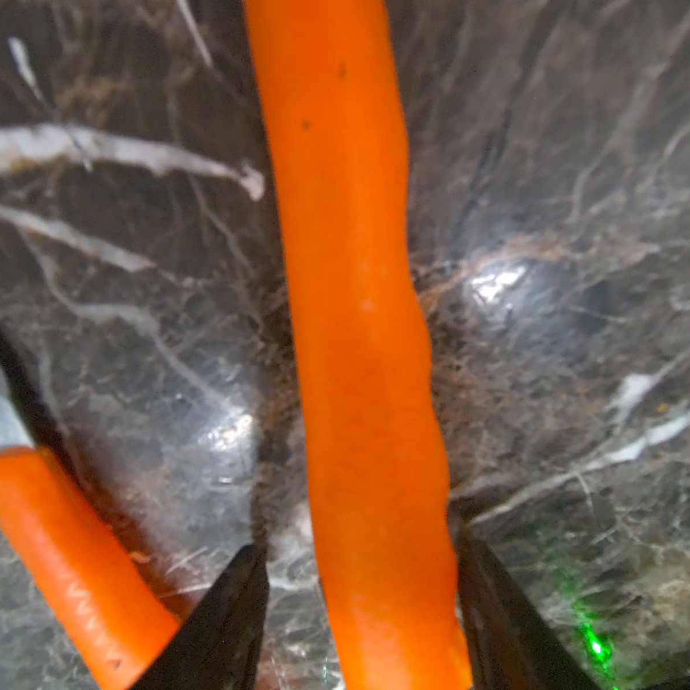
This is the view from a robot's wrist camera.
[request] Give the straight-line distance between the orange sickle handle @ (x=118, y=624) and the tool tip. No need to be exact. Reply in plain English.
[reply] Straight-line range from the fingertips to the orange sickle handle @ (x=118, y=624): 6 cm.
